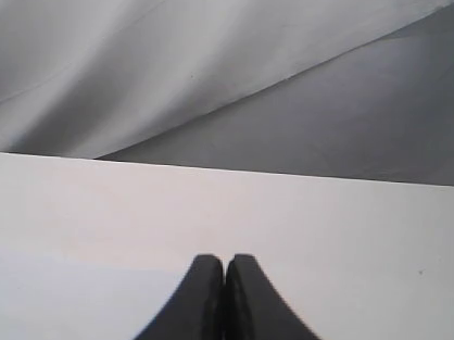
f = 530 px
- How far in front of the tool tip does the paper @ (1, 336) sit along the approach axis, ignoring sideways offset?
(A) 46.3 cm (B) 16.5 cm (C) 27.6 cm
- C
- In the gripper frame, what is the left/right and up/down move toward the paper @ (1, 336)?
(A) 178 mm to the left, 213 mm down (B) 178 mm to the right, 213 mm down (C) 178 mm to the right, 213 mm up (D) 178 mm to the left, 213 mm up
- A
